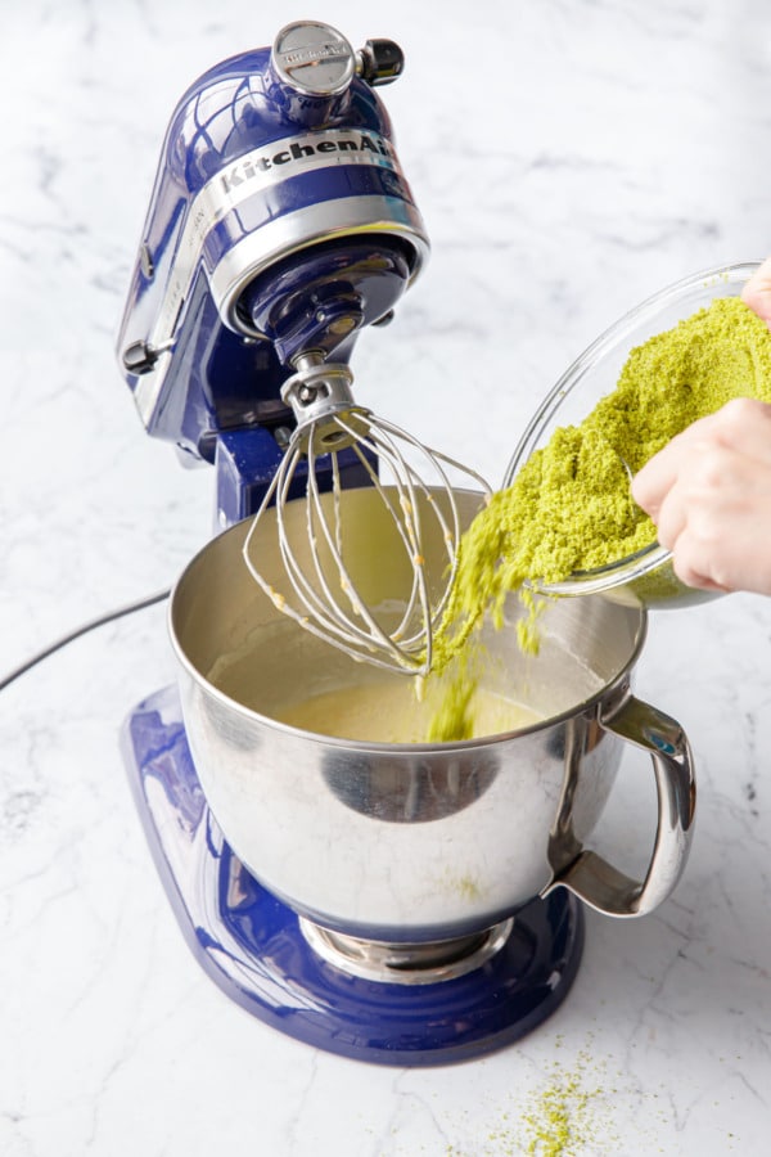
[INFO] measured depth of the point at x=54, y=909: 1.07 meters
[INFO] foreground pick, the stainless steel mixing bowl at x=416, y=795 vs the whisk wire at x=328, y=544: the stainless steel mixing bowl
[INFO] spatial distance the mixer base at x=293, y=966 to the glass bowl at x=584, y=397: 0.31 meters
[INFO] measured depth of the mixer motor housing at x=265, y=250: 0.93 meters
[INFO] the mixer base at x=293, y=966 observed depth: 1.02 meters
[INFO] foreground pick, the point at x=744, y=473 vs the glass bowl at x=584, y=397: the point at x=744, y=473
[INFO] the point at x=240, y=782 distance from viewpoint: 0.93 meters
[INFO] the point at x=528, y=930 distance from viewpoint: 1.04 meters
